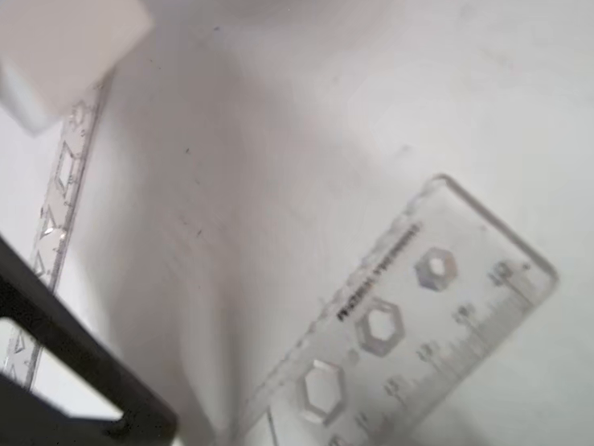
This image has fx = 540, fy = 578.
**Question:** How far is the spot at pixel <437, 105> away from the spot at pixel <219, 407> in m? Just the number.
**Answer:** 0.090

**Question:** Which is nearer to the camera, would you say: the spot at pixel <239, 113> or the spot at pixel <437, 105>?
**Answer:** spot at pixel <437, 105>

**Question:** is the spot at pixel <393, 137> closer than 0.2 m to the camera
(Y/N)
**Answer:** Y

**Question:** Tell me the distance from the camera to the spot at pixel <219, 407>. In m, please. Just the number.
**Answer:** 0.148

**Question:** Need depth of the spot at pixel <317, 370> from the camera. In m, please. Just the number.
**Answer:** 0.132

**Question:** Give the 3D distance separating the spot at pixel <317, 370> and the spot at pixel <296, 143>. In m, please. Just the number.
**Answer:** 0.054

